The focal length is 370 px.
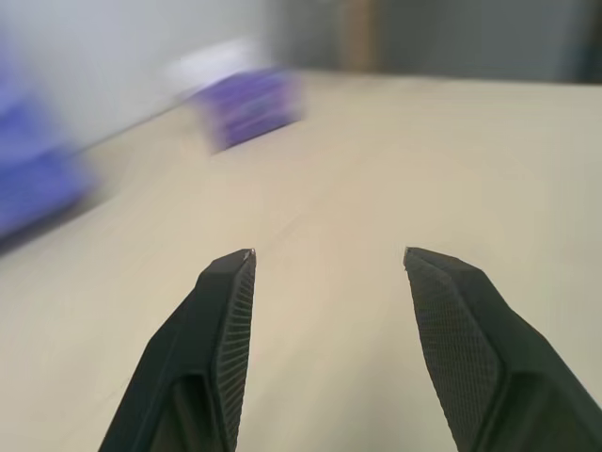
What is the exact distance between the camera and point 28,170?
1.122 ft

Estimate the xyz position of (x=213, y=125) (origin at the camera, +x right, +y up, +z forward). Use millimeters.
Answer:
(-101, 119, 432)

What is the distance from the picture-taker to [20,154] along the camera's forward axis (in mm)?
338

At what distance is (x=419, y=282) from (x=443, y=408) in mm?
28

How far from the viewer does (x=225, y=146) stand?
0.439m

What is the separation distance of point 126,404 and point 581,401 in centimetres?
7.1

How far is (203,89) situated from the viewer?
1.432 feet

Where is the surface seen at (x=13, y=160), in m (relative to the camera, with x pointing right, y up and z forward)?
(-0.263, 0.062, 0.335)

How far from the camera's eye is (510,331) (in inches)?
2.46

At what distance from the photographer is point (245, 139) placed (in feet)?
1.465

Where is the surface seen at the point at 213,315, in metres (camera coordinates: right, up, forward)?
(-0.016, -0.016, 0.067)

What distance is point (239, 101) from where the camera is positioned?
429mm

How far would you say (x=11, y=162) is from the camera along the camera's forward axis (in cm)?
33.4

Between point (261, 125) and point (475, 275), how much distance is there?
0.402 m

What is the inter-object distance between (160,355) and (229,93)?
0.412 metres

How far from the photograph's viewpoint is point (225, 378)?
0.065 metres
